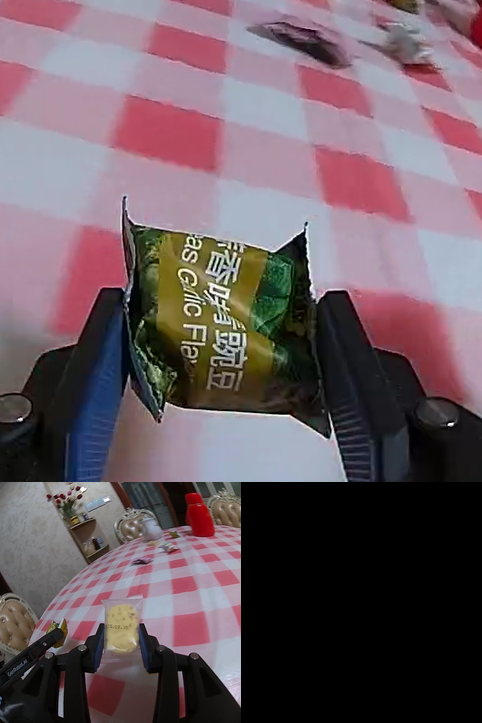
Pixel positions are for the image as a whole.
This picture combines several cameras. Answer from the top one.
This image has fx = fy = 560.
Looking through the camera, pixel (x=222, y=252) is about 0.127 m away.
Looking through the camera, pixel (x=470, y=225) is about 0.315 m away.
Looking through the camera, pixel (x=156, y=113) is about 0.296 m away.
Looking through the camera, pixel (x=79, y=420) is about 0.081 m away.
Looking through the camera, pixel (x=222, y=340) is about 0.113 m away.
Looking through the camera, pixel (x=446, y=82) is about 0.497 m away.
